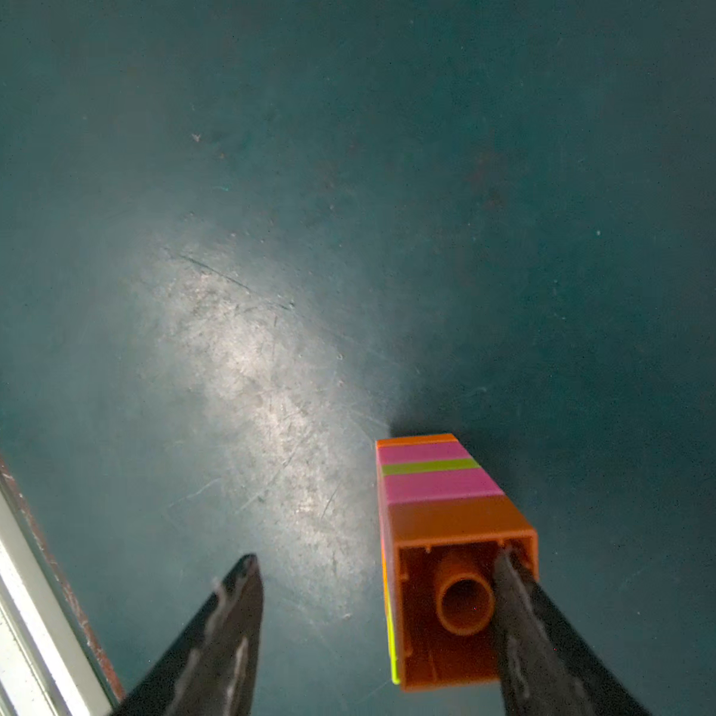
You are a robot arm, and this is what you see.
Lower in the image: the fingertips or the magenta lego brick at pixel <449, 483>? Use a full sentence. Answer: In the image, the fingertips appear lower than the magenta lego brick at pixel <449, 483>.
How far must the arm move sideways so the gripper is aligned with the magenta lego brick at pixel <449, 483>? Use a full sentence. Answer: Lining my fingers up with the magenta lego brick at pixel <449, 483> takes a sideways move of 2.4cm to the right.
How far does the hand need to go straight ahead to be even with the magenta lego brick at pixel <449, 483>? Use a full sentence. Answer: The remaining forward travel before the fingers are even with the magenta lego brick at pixel <449, 483> is 3.0cm.
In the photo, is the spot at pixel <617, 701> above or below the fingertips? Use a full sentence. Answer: The spot at pixel <617, 701> appears below the fingertips in the photo.
